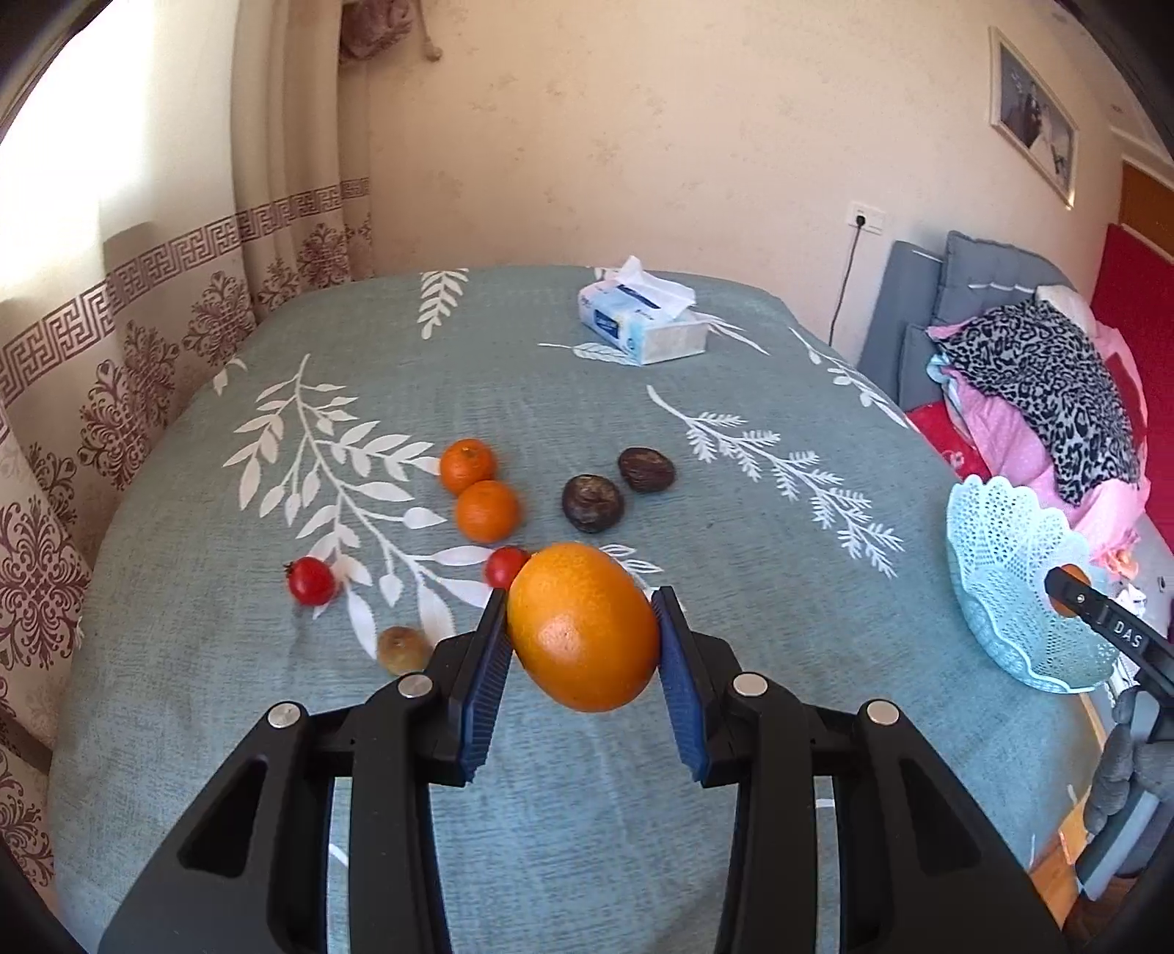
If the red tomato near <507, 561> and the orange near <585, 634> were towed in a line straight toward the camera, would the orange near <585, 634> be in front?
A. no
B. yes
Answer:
B
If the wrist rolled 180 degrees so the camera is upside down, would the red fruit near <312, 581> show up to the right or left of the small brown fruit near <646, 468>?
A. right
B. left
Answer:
A
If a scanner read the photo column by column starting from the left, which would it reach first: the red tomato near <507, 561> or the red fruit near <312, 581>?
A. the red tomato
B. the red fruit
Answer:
B
